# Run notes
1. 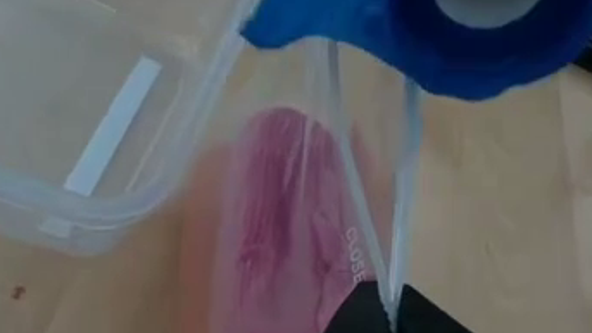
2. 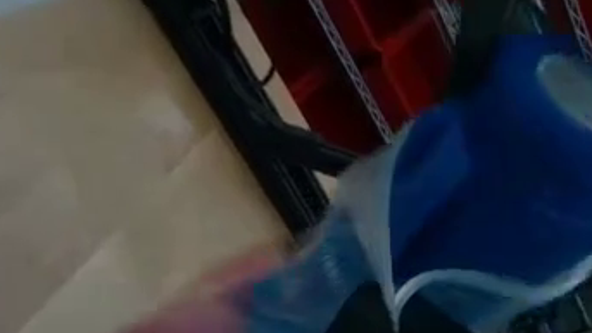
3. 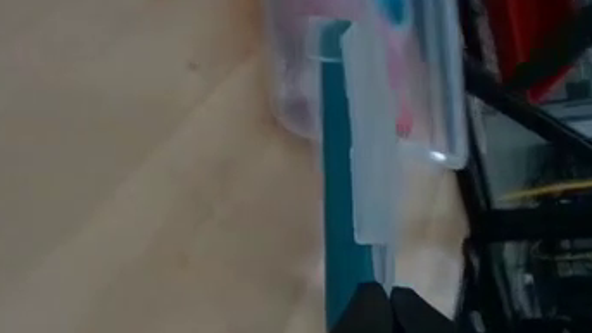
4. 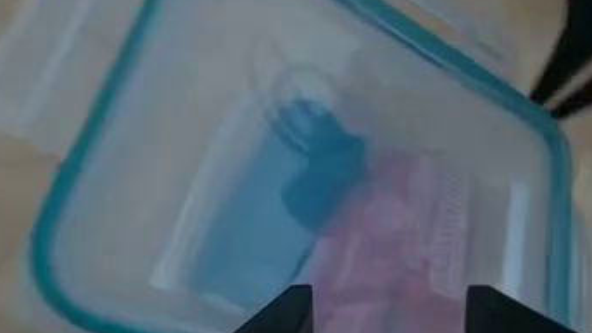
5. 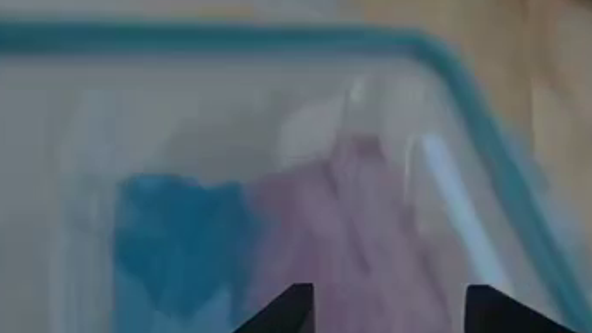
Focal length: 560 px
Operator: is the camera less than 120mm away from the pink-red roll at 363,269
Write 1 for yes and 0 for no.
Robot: 0
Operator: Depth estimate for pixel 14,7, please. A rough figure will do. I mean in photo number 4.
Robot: Close to 271mm.
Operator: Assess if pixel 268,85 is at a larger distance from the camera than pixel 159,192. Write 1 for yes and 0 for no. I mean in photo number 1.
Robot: 1
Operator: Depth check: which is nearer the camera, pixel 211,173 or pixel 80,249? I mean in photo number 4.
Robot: Pixel 80,249, I think.
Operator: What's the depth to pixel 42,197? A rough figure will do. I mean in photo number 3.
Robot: Looks like 185mm.
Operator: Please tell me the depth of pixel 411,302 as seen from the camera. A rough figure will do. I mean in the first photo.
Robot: Maybe 92mm.
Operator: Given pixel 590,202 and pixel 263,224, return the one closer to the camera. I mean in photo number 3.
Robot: Pixel 263,224 is closer to the camera.
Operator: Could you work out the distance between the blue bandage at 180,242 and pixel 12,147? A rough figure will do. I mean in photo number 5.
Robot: I get 77mm.
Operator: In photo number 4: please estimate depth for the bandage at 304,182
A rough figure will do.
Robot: Estimated at 310mm.
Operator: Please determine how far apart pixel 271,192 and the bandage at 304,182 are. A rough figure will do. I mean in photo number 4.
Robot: About 22mm.
